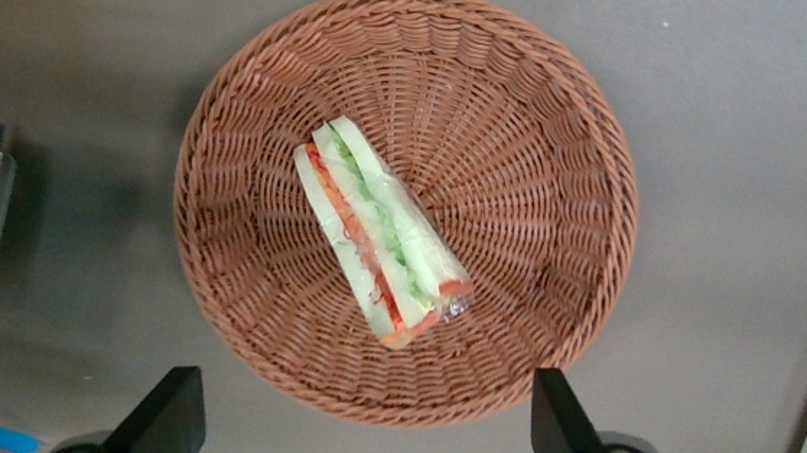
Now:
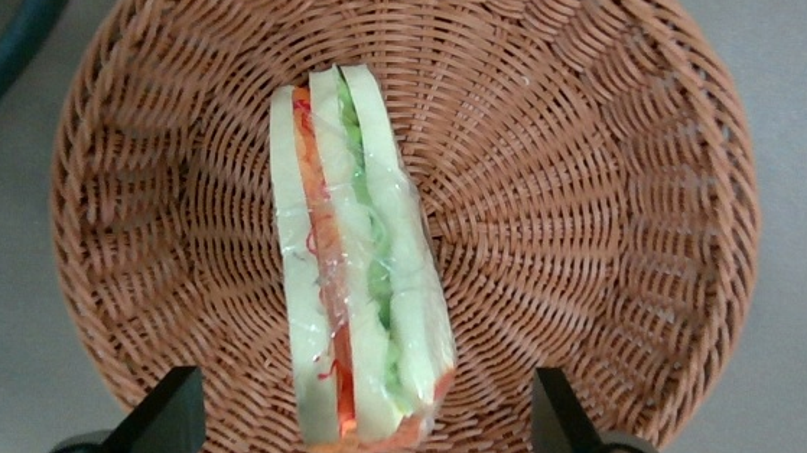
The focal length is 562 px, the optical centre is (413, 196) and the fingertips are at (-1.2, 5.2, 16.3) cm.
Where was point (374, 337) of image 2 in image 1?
[397, 271]
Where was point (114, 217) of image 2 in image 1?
[223, 264]
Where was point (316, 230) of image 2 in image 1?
[347, 225]
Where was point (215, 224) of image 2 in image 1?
[286, 249]
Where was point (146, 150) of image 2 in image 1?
[228, 216]
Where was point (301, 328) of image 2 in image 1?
[356, 280]
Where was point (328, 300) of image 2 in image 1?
[366, 261]
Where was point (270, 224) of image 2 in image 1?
[320, 236]
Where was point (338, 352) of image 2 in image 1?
[381, 287]
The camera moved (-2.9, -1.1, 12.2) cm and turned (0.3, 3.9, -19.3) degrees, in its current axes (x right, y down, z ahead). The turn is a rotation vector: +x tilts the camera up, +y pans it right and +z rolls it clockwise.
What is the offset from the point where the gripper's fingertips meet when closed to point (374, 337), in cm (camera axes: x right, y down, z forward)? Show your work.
In image 1: (397, 271)
Lens distortion: small
Corrected for the turn = (397, 271) rotated by (-0.3, -3.9, 19.3) degrees = (335, 258)
Shift in y = 258 - 337 = -79 px
Pixels from centre = 258 - 196 = 62 px
Depth = (focal length × move down - pixels from centre × move ahead) / shift = (562 × (-1.1) - 62 × 12.2) / (-79) = (-618.2 - 756.4) / (-79) = -1374.6 / (-79) = 17.4 cm
Right of the camera = (x - centre x) × depth / focal length = (374 - 413) × 17.4 / 562 = -1.2 cm
Down from the camera = (y - centre y) × depth / focal length = (337 - 196) × 17.4 / 562 = 4.4 cm
Offset = (right, down, depth) - fingertips = (-1.2, 4.4, 17.4) - (-1.2, 5.2, 16.3) = (0.0, -0.8, 1.1) cm
Between the fingers? maybe
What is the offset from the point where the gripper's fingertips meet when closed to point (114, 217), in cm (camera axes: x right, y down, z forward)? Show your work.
In image 1: (223, 264)
Lens distortion: small
Corrected for the turn = (223, 264) rotated by (-0.3, -3.9, 19.3) degrees = (167, 194)
Shift in x = 167 - 114 = 53 px
Pixels from centre = 167 - 413 = -246 px
Depth = (focal length × move right - pixels from centre × move ahead) / shift = (562 × (-2.9) - (-246) × 12.2) / 53 = (-1629.8 - (-3001.2)) / 53 = 1371.4 / 53 = 25.9 cm
Right of the camera = (x - centre x) × depth / focal length = (114 - 413) × 25.9 / 562 = -13.8 cm
Down from the camera = (y - centre y) × depth / focal length = (217 - 196) × 25.9 / 562 = 1.0 cm
Offset = (right, down, depth) - fingertips = (-13.8, 1.0, 25.9) - (-1.2, 5.2, 16.3) = (-12.6, -4.2, 9.6) cm
Between the fingers? no
